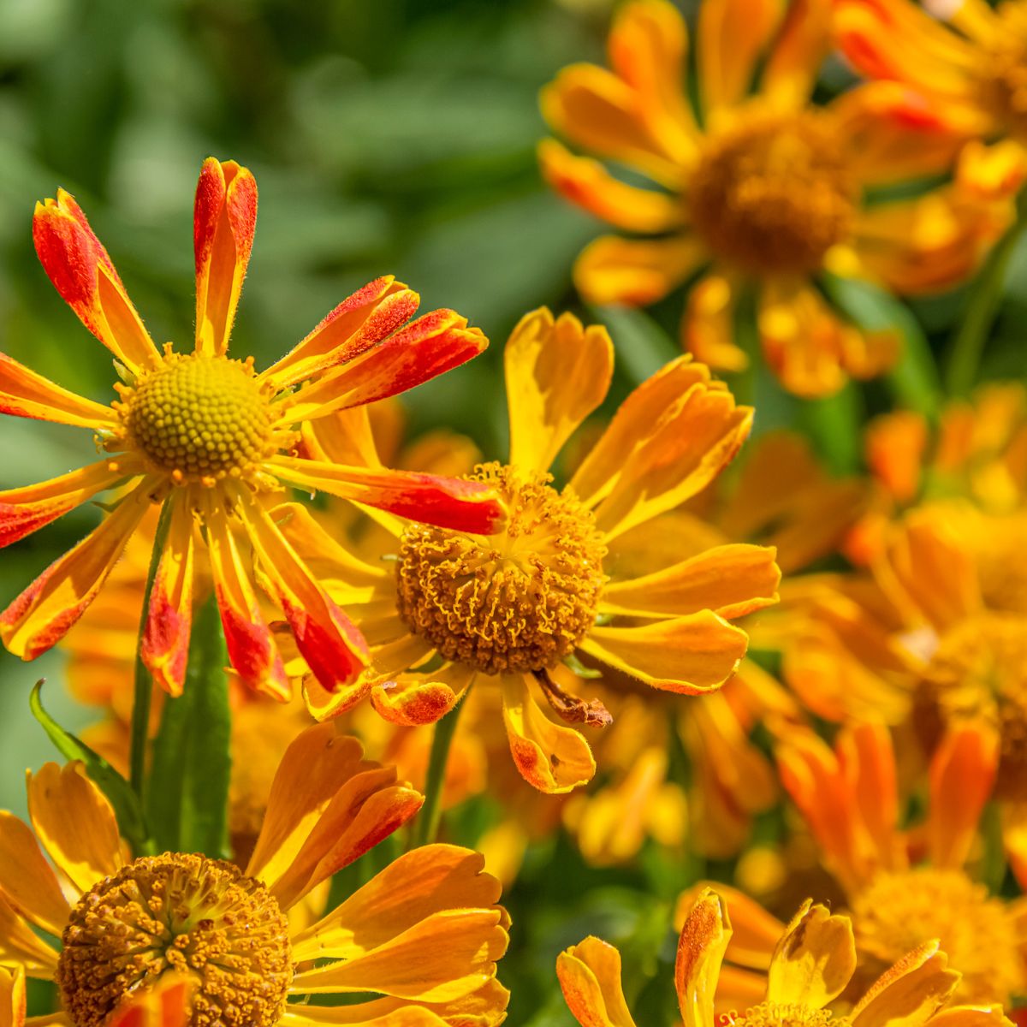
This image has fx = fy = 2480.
With the gripper opened to 4cm, will the textured disc floret located at <505, 580> fit between the fingers?
Yes.
What is the Euclidean distance between the yellow and red striped petal located at <401, 493> and the textured disc floret located at <505, 580>? Give it in centimetres. Leave out the unit.
2.1
Grasp planning: width of the green leaf located at <195, 750>? Give it in centimetres. Leave out the unit.
0.7
Can I get the width of the sneezeweed flower located at <554, 555>? Give it in centimetres. Leave out the unit.
4.2
How far is the green leaf located at <195, 750> from where the picture was taken? Give it in centimetres. Leave out the unit.
21.4
